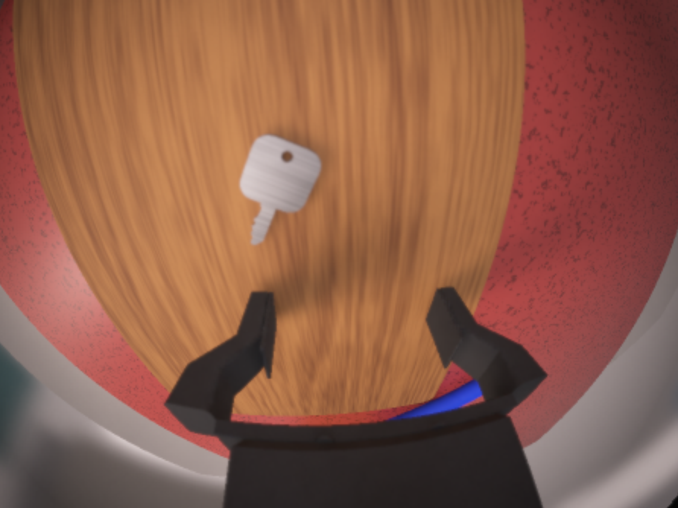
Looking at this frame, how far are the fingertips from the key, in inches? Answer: 2.7
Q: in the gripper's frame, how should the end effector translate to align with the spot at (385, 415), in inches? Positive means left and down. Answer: [-1.7, +6.1]
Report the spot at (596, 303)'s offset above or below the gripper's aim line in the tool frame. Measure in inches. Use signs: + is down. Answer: +1.6
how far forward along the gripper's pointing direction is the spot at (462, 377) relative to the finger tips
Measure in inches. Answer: 0.2
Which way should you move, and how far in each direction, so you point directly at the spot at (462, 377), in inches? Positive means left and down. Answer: [-3.8, +3.9]
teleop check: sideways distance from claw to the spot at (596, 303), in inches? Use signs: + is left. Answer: -9.0
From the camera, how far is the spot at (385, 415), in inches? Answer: 8.0
